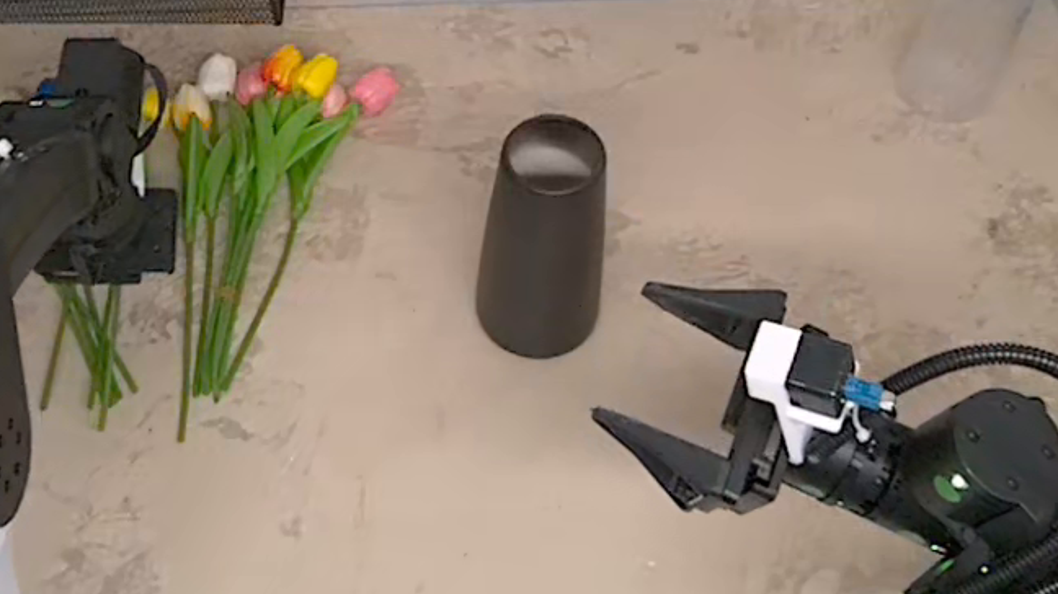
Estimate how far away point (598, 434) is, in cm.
69.8
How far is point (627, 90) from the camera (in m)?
1.174
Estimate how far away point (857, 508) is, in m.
0.681
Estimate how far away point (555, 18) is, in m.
1.253
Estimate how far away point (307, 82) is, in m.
1.092
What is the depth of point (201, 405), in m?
0.957
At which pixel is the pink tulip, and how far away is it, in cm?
(374, 92), 112.8 cm
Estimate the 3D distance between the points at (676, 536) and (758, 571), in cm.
6.0
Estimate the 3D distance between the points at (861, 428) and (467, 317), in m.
0.429
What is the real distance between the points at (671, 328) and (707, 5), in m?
0.605
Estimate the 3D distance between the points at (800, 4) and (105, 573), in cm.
82.7
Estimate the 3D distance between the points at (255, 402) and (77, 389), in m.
0.141
